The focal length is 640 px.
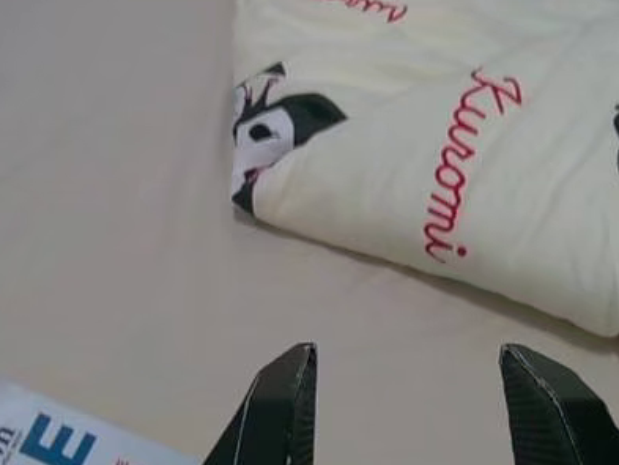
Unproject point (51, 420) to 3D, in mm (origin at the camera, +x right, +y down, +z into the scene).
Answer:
(-154, 113, 386)

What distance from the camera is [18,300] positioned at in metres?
0.498

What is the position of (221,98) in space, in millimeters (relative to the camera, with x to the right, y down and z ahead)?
(-85, -130, 645)

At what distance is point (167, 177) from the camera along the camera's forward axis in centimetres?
57.2

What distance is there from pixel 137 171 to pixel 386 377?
301 mm

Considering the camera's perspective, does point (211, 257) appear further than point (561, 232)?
Yes

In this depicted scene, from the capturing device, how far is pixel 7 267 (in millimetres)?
523

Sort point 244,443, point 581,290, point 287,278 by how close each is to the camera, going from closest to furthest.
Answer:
point 244,443 < point 581,290 < point 287,278

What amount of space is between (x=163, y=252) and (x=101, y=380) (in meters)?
0.115

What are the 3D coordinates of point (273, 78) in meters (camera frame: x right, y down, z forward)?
(-0.030, -0.132, 0.564)

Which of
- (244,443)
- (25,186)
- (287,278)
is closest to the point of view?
(244,443)

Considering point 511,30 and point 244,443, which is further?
point 511,30

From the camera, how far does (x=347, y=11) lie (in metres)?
0.643

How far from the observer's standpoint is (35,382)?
0.446 m

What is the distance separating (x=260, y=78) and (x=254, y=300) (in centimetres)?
21.0

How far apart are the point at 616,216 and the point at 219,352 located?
0.907 feet

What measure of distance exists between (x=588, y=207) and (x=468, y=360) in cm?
12.6

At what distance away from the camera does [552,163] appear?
0.410 m

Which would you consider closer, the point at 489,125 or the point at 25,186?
the point at 489,125

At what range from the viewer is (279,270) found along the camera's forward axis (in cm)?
48.7

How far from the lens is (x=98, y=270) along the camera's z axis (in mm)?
509

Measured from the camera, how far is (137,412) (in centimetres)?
42.2

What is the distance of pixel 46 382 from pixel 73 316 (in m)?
0.056
